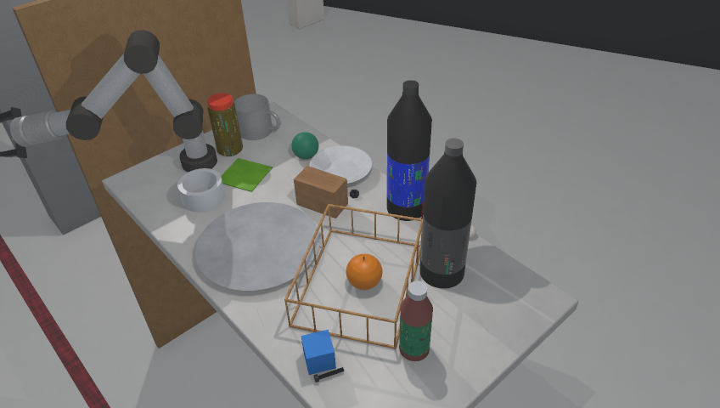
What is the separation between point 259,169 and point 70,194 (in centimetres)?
130.1

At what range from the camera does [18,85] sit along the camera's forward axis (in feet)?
6.67

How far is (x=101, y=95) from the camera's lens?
1.24 metres

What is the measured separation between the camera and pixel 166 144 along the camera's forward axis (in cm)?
163.0

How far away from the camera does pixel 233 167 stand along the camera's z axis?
4.732 ft

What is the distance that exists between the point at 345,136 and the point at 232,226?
1.69m

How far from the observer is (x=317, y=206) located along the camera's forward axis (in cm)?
130.5

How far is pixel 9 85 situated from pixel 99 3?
3.008 ft

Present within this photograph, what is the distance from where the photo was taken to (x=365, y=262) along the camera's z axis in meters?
1.11

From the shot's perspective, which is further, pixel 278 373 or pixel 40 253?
pixel 40 253

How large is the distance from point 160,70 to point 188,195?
271 millimetres

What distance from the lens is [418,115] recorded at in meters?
1.13

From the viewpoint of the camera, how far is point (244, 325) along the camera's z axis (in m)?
1.09

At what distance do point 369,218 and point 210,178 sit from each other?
38.6 cm

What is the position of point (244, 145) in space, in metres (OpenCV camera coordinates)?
(-0.294, -0.148, 1.515)

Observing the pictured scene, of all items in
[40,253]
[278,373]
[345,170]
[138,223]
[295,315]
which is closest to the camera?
[278,373]

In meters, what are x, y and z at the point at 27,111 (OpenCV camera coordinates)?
(-1.175, -0.326, 2.097)

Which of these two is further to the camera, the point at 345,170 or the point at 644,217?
the point at 644,217

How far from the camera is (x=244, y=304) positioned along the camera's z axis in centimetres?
112.8

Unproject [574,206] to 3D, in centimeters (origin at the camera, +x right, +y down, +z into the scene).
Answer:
(89.9, 0.9, 248.8)

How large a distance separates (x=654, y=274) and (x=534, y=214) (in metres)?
0.50

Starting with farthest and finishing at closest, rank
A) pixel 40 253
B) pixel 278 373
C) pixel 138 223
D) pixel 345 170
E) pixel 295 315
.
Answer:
pixel 40 253, pixel 345 170, pixel 138 223, pixel 295 315, pixel 278 373

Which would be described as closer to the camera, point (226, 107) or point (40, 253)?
point (226, 107)
